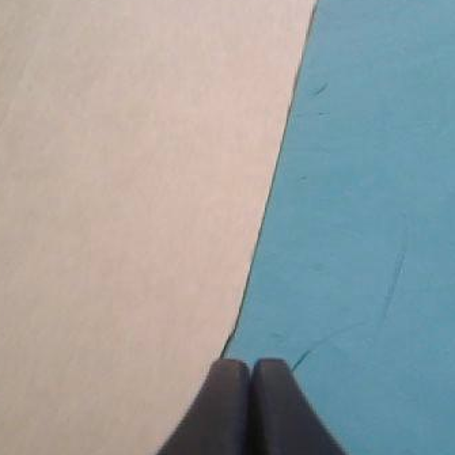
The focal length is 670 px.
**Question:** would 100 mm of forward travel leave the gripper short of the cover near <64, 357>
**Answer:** no

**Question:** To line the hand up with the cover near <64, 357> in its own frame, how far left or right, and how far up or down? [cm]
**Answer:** 5.9 cm left, then 4.1 cm down

